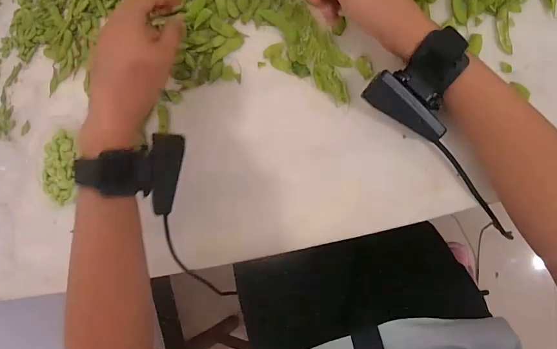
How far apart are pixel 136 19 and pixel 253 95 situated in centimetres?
13.6

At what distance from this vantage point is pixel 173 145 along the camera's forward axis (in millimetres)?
334

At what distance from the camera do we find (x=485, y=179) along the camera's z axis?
0.982 feet

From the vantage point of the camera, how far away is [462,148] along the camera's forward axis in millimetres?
301

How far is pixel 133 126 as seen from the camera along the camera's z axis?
1.007ft

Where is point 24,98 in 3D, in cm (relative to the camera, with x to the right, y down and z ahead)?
(-37.9, -12.2, 50.3)

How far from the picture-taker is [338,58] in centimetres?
35.7

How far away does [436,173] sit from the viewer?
331 millimetres

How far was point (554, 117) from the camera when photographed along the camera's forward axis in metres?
0.293

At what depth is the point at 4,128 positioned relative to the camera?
514 millimetres

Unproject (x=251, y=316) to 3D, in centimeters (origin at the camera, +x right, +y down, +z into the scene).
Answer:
(-3.4, 17.8, 47.7)

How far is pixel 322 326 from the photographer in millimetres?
426

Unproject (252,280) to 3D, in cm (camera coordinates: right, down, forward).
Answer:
(-3.2, 13.0, 47.9)

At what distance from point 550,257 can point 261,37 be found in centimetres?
32.9
